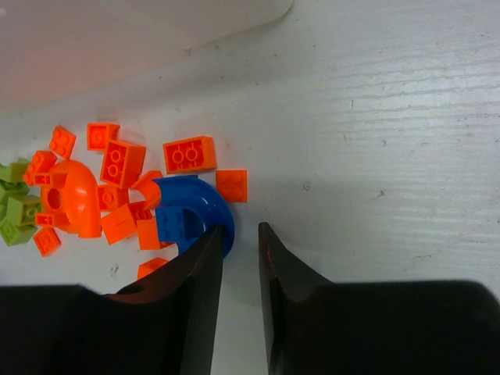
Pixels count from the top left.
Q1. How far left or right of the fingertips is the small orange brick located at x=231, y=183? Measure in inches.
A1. Measured sideways from the fingers, the position of the small orange brick located at x=231, y=183 is 0.2 inches to the left.

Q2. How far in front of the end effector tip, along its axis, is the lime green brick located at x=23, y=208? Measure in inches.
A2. The approach-axis offset between the TCP and the lime green brick located at x=23, y=208 is 1.4 inches.

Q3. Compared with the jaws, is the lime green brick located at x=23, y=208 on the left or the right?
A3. To center on the lime green brick located at x=23, y=208, the arm must translate left.

